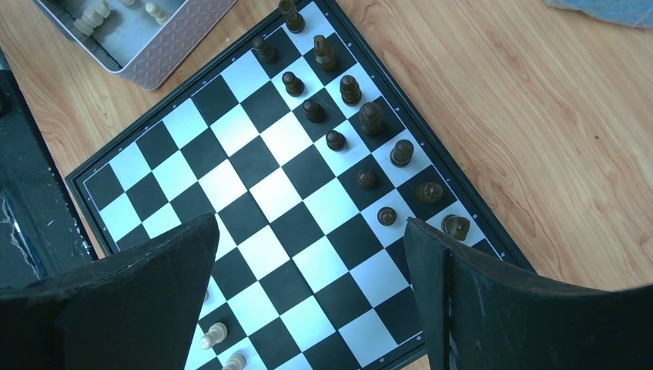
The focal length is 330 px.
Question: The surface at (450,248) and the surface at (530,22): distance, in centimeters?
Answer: 27.5 centimeters

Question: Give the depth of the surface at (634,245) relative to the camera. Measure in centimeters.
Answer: 25.8 centimeters

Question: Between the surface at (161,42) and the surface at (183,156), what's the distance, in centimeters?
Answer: 10.3 centimeters

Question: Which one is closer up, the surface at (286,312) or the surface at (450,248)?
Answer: the surface at (450,248)

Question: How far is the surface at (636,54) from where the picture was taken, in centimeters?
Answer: 26.4 centimeters

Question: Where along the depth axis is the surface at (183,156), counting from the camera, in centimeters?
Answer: 30.9 centimeters

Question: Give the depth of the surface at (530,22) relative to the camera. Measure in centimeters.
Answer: 27.9 centimeters

